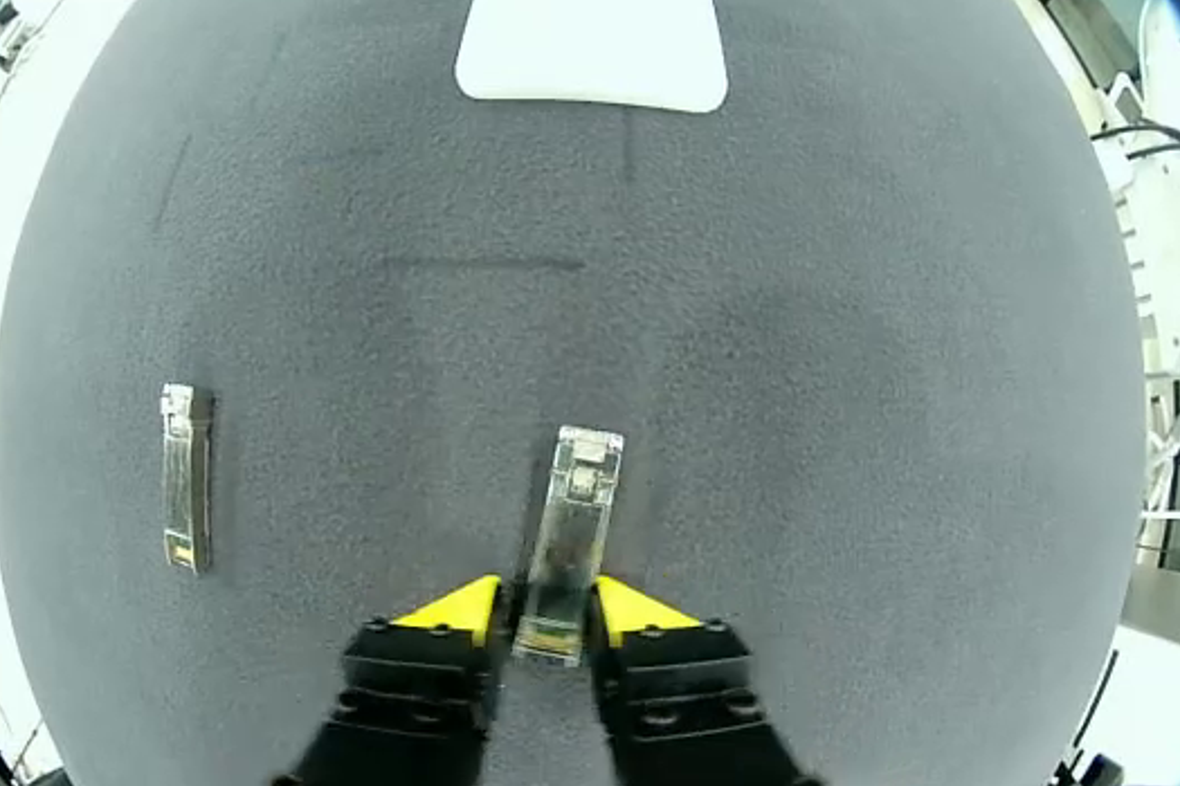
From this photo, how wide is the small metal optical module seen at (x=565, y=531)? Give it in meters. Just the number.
0.015
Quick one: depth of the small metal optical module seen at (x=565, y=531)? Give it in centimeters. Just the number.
10.3
